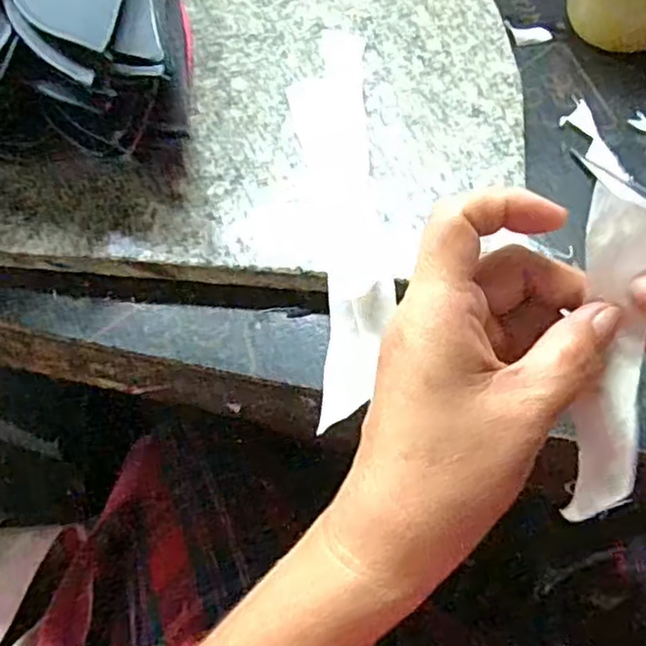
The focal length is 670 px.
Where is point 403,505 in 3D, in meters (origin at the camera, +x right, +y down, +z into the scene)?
(0.025, 0.056, 0.213)

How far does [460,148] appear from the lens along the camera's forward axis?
1.204ft

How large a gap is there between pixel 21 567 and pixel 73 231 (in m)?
0.280

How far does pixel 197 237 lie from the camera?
353 millimetres

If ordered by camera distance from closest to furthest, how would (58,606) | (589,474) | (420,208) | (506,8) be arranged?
(589,474) < (420,208) < (506,8) < (58,606)

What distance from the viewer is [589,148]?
0.378 m

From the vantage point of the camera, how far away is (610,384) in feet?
0.778

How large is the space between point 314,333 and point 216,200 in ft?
0.302

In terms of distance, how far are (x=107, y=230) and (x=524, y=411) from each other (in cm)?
24.3

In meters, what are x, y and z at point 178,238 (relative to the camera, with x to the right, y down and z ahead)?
(-0.076, -0.045, 0.354)

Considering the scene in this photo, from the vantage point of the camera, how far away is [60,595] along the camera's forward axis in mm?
509

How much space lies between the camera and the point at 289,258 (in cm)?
34.3

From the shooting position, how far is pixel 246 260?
0.345 meters

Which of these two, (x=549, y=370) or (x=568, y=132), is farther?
(x=568, y=132)

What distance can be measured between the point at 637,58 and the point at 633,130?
0.063 meters

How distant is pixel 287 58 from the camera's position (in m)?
0.407

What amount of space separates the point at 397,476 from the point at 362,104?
24.5 centimetres

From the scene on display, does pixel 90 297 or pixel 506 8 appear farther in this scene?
pixel 506 8

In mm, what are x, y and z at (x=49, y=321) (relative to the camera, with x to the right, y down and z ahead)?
(-144, -2, 359)

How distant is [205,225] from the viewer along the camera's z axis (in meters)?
0.356

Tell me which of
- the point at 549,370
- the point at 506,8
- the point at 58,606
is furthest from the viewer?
the point at 58,606

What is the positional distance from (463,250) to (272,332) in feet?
0.500

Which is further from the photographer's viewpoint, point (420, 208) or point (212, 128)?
point (212, 128)
